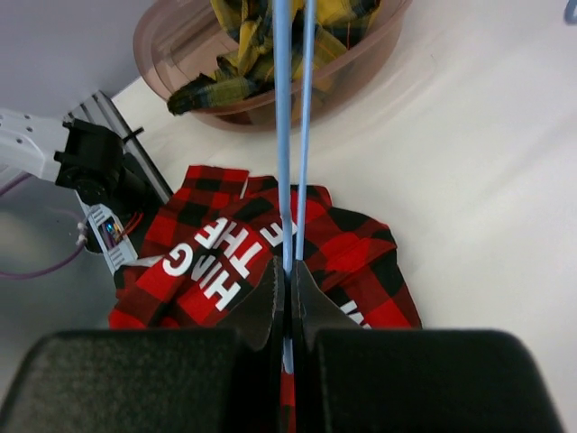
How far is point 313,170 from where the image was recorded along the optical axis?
0.49 metres

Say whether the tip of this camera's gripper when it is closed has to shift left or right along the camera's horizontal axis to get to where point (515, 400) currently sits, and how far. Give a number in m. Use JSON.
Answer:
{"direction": "right", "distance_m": 0.021}

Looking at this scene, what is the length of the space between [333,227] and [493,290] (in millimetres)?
183

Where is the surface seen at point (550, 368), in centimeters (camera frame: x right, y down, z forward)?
(24.5, 14.1, 33.2)

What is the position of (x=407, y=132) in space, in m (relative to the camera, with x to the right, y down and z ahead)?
(0.156, -0.120, 0.478)

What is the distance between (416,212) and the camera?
1.406 feet

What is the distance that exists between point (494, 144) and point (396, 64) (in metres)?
0.20

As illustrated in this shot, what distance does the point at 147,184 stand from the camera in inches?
21.72

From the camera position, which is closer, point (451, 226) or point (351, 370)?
point (351, 370)

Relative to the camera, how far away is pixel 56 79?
0.65 meters

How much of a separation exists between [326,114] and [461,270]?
28.8cm

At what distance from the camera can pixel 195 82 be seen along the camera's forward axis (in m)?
0.43

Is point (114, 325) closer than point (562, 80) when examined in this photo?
Yes

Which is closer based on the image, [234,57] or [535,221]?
[535,221]

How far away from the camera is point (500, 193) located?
0.41 metres

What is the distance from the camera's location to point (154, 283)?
0.37m

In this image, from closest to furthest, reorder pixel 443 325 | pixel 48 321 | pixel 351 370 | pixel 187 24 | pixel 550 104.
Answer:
pixel 351 370 < pixel 443 325 < pixel 550 104 < pixel 48 321 < pixel 187 24

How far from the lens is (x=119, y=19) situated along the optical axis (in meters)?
0.63

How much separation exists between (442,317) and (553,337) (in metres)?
0.10

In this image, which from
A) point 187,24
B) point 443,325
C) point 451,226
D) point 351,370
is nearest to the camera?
point 351,370

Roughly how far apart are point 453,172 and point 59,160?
47.2 centimetres

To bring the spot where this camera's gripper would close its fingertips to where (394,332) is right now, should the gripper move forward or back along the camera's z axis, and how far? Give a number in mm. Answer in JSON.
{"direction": "back", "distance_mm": 114}

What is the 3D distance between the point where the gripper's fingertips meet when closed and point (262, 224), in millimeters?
233

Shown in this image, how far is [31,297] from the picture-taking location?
0.54m

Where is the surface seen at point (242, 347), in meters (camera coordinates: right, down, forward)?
(-0.006, 0.015, 0.041)

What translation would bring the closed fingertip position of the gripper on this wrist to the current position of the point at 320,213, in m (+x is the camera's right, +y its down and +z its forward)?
(0.032, -0.027, 0.230)

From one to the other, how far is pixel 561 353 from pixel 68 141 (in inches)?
22.76
